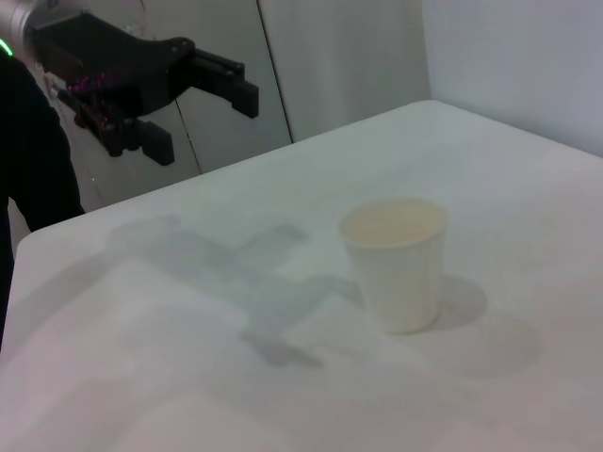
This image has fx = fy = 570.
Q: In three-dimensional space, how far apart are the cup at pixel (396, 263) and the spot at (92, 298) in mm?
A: 312 mm
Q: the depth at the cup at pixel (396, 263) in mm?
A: 366 mm
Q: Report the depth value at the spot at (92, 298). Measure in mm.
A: 538 mm
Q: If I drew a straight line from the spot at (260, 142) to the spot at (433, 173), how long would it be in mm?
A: 1065 mm
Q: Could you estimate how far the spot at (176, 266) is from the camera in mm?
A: 558 mm
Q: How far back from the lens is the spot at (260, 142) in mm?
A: 1631 mm
